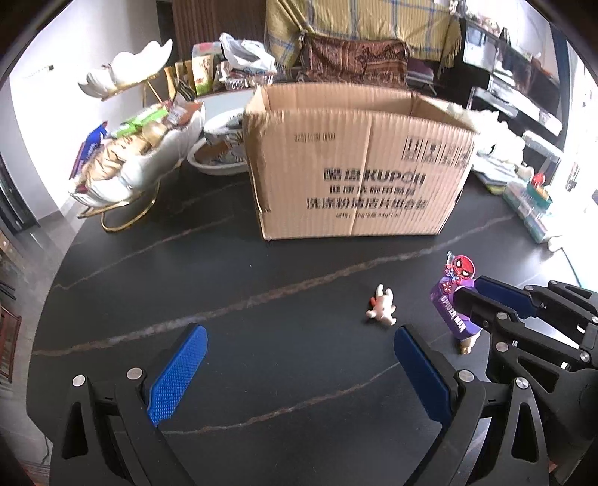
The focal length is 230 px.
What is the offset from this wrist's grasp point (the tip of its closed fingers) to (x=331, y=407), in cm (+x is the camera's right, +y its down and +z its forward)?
(2.7, 9.0, 3.6)

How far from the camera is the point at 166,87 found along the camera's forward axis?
3.285 ft

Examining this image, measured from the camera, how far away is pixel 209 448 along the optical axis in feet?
0.460

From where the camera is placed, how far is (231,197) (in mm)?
333

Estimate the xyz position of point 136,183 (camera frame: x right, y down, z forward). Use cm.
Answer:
(-22.1, -10.3, 24.3)

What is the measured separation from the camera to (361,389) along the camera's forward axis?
174mm

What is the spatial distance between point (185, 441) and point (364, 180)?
299mm

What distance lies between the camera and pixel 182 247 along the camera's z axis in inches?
10.87

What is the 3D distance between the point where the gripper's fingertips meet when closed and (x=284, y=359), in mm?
84

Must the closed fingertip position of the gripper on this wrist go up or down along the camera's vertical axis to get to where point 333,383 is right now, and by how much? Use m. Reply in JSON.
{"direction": "down", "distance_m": 0.072}

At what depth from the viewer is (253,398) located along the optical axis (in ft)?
0.566

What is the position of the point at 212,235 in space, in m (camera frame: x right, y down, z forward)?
(-0.115, -0.032, 0.287)

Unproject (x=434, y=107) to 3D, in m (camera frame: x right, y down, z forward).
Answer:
(0.177, -0.201, 0.215)

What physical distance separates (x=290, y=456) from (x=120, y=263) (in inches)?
12.76

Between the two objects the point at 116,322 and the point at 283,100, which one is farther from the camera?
the point at 283,100

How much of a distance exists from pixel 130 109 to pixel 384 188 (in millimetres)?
2895

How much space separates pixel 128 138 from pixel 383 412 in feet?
1.511

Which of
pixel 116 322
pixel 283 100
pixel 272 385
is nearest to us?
pixel 272 385

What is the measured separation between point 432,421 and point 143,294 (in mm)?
342

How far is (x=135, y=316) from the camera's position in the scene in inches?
8.53

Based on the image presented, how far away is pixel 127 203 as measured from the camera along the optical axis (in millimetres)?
273

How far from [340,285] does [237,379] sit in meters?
0.138

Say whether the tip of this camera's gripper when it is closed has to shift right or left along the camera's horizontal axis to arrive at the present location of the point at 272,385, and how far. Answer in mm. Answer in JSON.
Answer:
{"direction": "left", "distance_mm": 23}

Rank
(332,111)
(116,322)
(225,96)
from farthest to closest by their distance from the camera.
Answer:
(225,96)
(116,322)
(332,111)

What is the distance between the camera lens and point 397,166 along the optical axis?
0.625ft

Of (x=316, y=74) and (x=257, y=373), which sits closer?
(x=257, y=373)
